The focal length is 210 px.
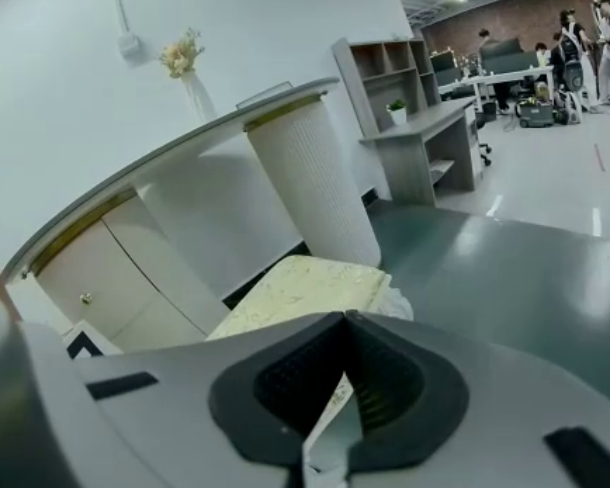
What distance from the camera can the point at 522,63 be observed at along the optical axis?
4.145 ft

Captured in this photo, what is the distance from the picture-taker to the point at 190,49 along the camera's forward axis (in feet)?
1.450

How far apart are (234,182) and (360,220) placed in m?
0.611

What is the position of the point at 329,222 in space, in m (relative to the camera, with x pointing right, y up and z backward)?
(0.085, 0.073, -0.742)

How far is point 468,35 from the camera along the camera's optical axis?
2.470 meters

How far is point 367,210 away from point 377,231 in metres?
0.269

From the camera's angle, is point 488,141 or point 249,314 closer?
point 249,314

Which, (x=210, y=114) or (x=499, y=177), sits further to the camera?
(x=499, y=177)

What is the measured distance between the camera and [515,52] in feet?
4.076

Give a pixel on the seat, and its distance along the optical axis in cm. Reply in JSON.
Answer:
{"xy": [304, 286], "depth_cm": 37.7}

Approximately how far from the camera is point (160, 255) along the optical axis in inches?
22.31

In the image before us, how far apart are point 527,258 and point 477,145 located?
4.076 ft

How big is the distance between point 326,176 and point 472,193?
1455mm

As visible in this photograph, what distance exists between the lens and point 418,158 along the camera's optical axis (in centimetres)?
98.8

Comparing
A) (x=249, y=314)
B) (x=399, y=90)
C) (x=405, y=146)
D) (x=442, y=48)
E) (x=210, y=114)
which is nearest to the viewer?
(x=249, y=314)

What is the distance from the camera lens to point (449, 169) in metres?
1.425

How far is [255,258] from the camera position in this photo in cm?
113.4

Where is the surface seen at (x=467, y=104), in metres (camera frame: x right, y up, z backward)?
(1.106, 0.949, -1.006)
